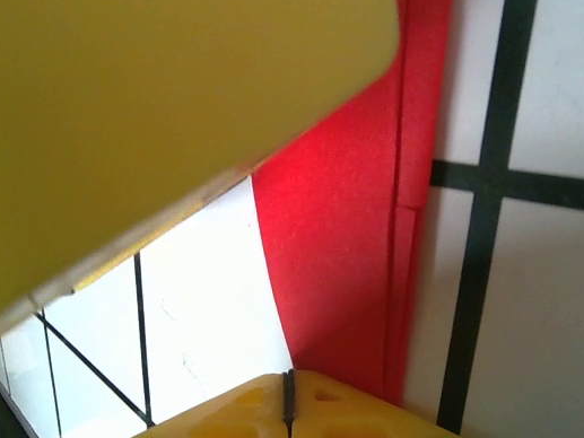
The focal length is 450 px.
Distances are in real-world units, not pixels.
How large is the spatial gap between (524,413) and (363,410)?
0.078ft

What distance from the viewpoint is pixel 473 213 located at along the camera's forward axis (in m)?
0.064

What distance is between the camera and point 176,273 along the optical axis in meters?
0.122

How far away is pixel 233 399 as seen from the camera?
0.077 meters

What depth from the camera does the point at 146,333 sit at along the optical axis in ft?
0.466

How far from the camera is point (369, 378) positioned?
0.079 metres

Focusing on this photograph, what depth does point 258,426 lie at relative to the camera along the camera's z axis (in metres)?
0.068

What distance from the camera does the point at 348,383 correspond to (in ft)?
0.271

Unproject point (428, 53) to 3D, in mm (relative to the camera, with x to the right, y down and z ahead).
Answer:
(19, -23, 63)

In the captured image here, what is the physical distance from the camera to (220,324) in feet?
0.369

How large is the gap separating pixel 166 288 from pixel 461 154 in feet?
0.303

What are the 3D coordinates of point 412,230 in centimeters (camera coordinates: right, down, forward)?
(1.9, 0.2, 6.9)

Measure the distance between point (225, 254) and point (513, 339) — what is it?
6.4 cm

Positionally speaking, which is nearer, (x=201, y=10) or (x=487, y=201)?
(x=201, y=10)

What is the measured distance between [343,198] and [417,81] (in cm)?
2.1

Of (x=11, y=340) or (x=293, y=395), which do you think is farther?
(x=11, y=340)

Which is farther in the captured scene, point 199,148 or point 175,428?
point 175,428

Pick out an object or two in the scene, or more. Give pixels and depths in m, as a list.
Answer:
- paper (343, 242): 0.077 m
